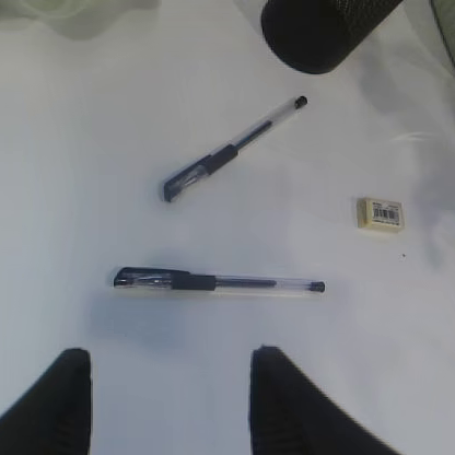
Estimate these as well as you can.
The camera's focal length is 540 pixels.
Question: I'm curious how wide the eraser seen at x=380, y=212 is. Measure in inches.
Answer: 0.9 inches.

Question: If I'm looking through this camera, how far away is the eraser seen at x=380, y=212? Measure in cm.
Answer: 40.5 centimetres.

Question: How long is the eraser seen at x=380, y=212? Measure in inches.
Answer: 1.4 inches.

